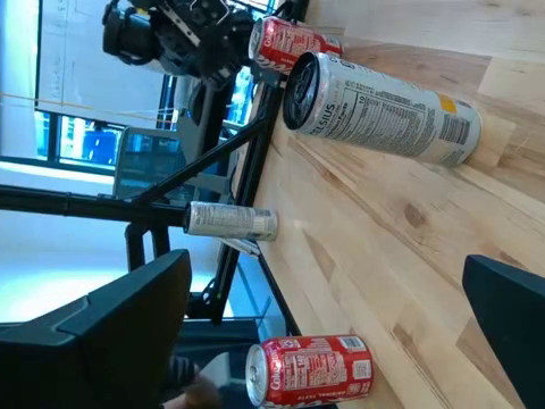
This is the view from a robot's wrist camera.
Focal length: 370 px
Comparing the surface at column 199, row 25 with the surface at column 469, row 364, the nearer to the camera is the surface at column 469, row 364.
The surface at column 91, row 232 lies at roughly 330.1 cm from the camera.
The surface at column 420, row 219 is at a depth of 34.4 cm.
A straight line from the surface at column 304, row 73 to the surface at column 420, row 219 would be 18.2 cm long.
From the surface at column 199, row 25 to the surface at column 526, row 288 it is 53.6 cm.
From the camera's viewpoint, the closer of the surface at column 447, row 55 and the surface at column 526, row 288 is the surface at column 526, row 288.
